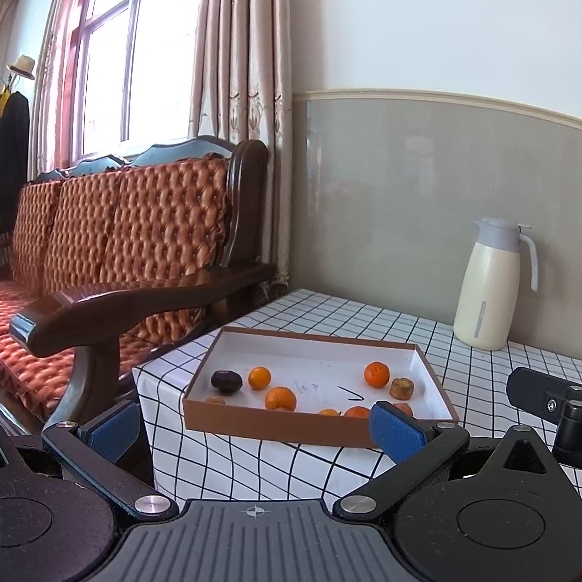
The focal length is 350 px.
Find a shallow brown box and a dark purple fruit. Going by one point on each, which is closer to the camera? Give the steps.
Shallow brown box: at (270, 424), depth ≈ 38.8 cm
Dark purple fruit: at (227, 381), depth ≈ 46.0 cm
Compare the depths: 38.8 < 46.0
Closer: shallow brown box
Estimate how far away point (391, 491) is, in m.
0.064
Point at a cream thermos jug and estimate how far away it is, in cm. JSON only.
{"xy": [490, 285], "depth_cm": 58.6}
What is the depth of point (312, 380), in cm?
51.6
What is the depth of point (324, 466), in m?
0.371
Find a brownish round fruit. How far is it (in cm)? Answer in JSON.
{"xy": [402, 388], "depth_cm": 46.1}
